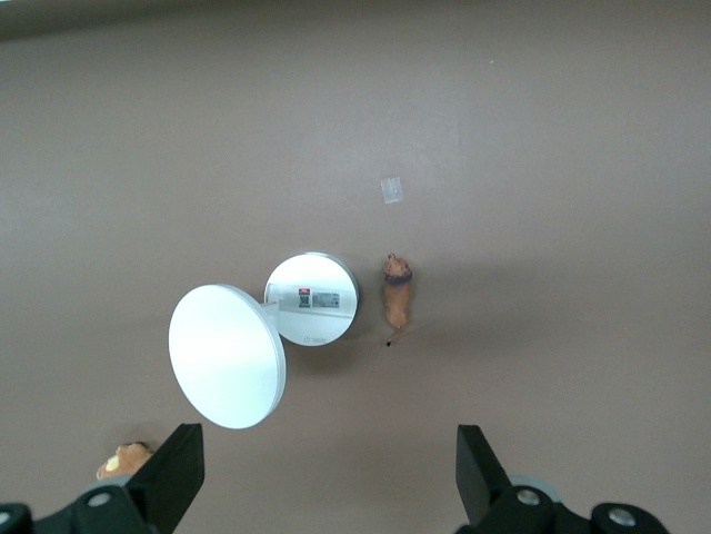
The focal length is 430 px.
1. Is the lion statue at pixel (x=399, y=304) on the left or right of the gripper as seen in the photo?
Right
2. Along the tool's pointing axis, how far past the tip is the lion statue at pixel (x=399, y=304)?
34.7 cm
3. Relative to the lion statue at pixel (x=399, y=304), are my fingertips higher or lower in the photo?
Lower
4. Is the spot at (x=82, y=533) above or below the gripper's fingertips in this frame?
Below
